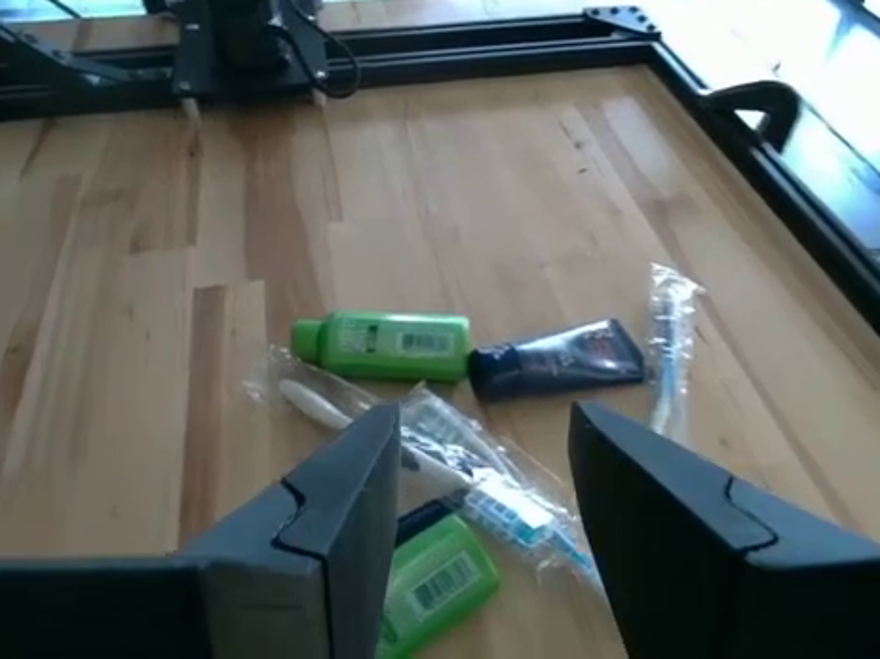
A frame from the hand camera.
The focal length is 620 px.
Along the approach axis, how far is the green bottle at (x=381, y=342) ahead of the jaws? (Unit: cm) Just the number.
20.7

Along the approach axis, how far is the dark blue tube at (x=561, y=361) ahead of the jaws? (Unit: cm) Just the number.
20.5

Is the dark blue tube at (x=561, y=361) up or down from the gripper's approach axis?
down

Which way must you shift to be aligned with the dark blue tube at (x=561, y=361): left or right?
right

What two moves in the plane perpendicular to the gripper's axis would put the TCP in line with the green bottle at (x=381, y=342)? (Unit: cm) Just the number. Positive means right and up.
(-4.1, -7.3)

